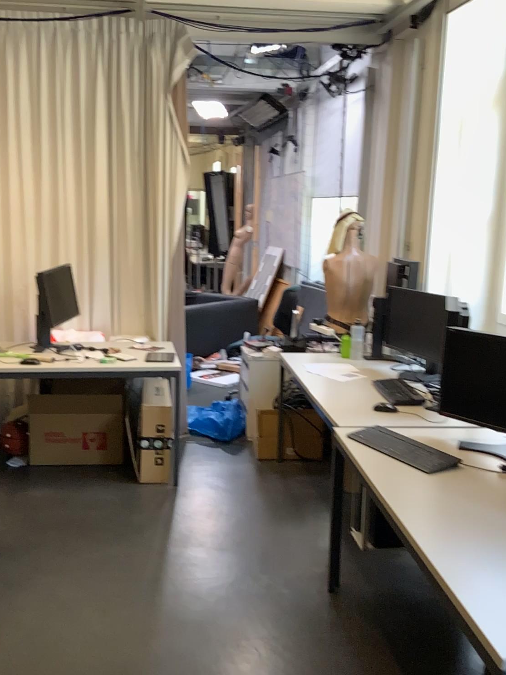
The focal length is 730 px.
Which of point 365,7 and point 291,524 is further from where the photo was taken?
point 365,7

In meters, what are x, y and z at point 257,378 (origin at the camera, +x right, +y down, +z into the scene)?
(0.03, 0.27, 4.84)

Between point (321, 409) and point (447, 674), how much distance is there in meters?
1.30

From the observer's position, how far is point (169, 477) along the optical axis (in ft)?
14.6

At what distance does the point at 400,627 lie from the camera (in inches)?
115

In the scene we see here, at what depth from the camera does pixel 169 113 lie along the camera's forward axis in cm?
483

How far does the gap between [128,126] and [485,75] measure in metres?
2.34

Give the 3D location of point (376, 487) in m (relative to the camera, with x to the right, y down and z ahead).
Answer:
(0.42, 0.51, 2.46)

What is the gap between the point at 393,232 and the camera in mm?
4730

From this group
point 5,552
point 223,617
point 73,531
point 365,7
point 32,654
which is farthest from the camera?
point 365,7

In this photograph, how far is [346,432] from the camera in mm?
2984

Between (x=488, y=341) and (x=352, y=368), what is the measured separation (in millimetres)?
1572

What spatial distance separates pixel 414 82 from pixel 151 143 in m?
1.74

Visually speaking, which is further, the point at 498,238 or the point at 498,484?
the point at 498,238

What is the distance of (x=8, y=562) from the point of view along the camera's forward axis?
10.9 ft

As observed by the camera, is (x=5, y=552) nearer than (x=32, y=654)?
No

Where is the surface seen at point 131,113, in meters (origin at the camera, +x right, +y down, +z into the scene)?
(-0.83, -1.53, 4.90)

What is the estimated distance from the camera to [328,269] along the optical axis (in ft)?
16.1

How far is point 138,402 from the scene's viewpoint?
4.54 m

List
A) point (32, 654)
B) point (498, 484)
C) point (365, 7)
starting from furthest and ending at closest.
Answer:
1. point (365, 7)
2. point (32, 654)
3. point (498, 484)

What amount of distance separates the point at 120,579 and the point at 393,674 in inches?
48.9

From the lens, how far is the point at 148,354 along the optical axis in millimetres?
4799

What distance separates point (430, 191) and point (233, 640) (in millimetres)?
3046
